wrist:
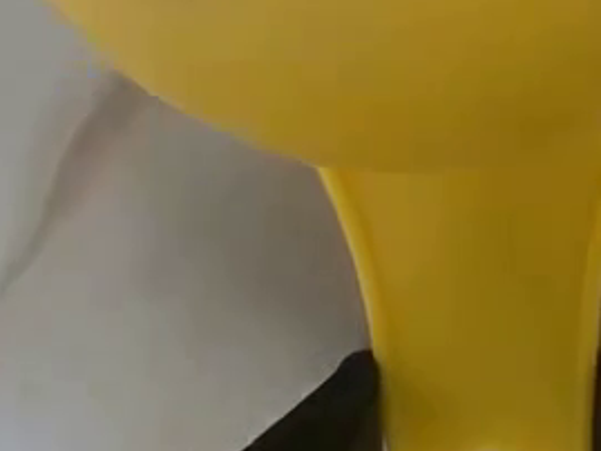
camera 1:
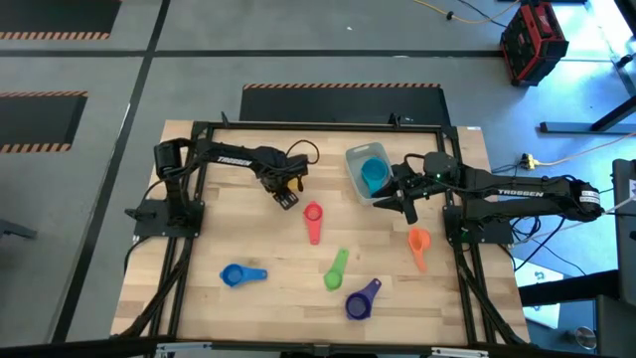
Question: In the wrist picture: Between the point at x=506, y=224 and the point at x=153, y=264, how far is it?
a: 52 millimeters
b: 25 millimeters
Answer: a: 52 millimeters

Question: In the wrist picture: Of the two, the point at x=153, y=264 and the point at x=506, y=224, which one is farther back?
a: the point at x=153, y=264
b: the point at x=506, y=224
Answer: a: the point at x=153, y=264

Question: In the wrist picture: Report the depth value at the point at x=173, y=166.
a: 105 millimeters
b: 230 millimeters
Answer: a: 105 millimeters

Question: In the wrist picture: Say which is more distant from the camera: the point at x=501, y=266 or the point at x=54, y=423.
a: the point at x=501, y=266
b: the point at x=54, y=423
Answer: b: the point at x=54, y=423

